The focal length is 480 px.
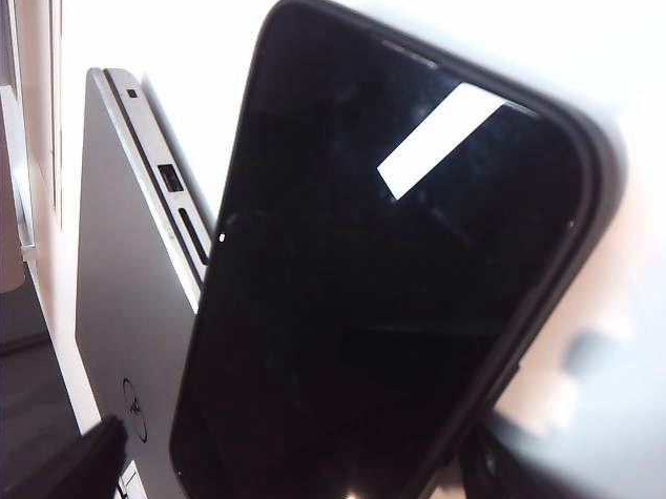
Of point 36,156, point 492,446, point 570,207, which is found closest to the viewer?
point 570,207

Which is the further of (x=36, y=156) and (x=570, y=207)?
(x=36, y=156)

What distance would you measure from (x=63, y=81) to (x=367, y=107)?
302 millimetres

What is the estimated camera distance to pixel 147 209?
17.7 cm

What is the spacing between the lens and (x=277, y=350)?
0.401 feet

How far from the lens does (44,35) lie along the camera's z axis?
326 mm

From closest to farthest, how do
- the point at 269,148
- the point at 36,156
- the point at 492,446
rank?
the point at 492,446 < the point at 269,148 < the point at 36,156

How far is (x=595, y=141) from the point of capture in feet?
0.205

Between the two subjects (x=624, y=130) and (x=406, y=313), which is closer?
(x=624, y=130)

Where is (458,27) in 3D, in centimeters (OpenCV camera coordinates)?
(2.2, -3.8, 8.2)

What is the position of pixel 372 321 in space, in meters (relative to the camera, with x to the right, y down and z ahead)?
(0.008, 0.014, 0.094)

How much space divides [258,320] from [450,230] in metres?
0.067

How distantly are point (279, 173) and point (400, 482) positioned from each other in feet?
0.230

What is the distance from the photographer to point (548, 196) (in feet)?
0.213

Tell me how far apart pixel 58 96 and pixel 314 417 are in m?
0.323

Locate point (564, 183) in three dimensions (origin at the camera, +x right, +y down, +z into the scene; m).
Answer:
(0.031, -0.009, 0.063)

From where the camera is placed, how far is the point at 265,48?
0.106 m

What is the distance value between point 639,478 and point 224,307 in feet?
0.348

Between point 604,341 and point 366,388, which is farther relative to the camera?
point 366,388

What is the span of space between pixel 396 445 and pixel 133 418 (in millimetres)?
234

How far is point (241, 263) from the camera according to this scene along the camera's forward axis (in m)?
0.130

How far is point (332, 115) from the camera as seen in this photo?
94 mm

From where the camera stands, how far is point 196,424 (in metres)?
0.170
